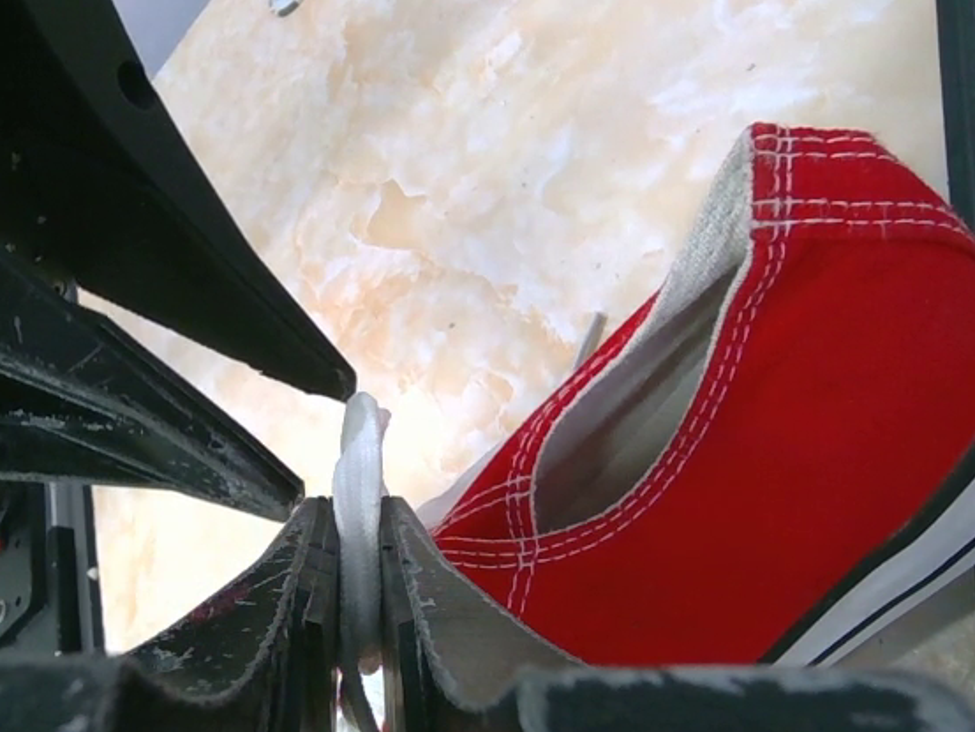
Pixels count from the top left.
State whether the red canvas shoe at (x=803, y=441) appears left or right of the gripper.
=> Right.
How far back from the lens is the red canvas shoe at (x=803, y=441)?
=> Approximately 129 mm.
